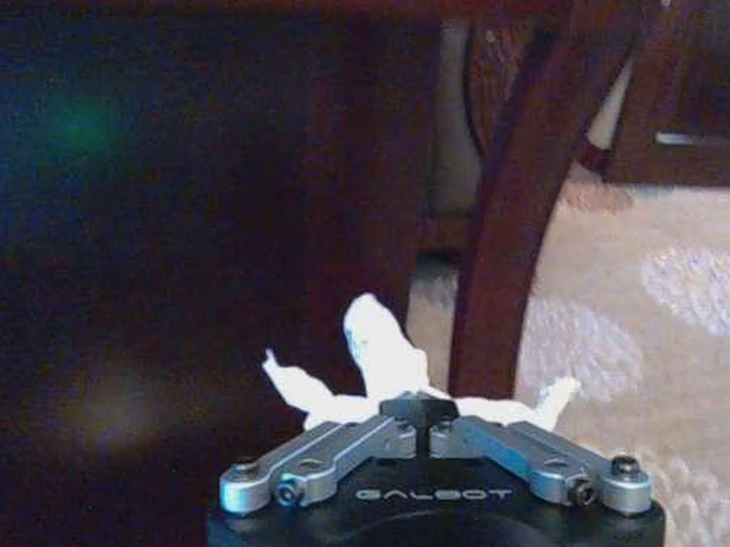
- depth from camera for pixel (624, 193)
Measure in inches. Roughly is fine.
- About 72 in
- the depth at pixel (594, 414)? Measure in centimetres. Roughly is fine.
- About 99 cm
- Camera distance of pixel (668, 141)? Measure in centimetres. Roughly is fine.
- About 183 cm
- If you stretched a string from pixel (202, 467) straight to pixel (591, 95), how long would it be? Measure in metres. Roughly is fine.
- About 0.64 m
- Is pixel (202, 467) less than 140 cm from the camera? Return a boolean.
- True
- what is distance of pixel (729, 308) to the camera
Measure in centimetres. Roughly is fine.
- About 131 cm
